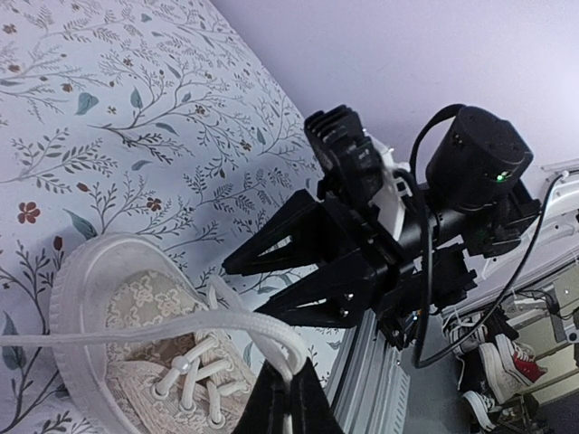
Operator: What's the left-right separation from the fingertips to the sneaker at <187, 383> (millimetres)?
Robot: Left 49 millimeters.
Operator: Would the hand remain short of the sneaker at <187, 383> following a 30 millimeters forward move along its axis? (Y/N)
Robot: N.
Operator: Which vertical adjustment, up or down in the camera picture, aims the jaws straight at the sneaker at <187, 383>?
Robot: Down.
